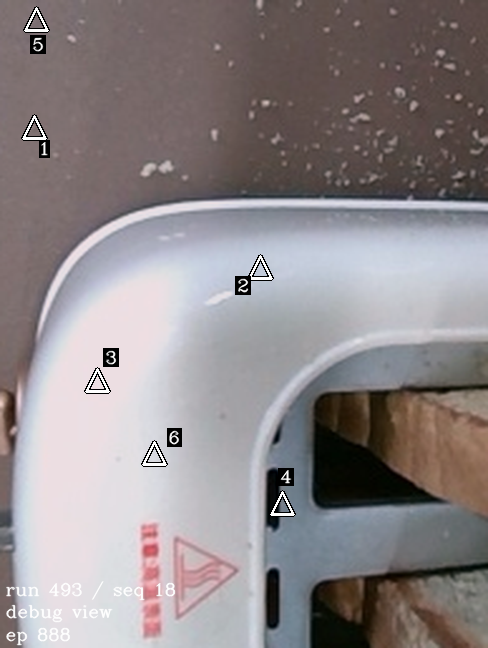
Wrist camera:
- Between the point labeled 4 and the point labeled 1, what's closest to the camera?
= point labeled 4
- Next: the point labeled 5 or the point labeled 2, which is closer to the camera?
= point labeled 2
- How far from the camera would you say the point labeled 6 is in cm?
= 19.8
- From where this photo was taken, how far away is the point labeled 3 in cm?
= 19.8
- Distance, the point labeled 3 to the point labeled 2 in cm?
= 4.0
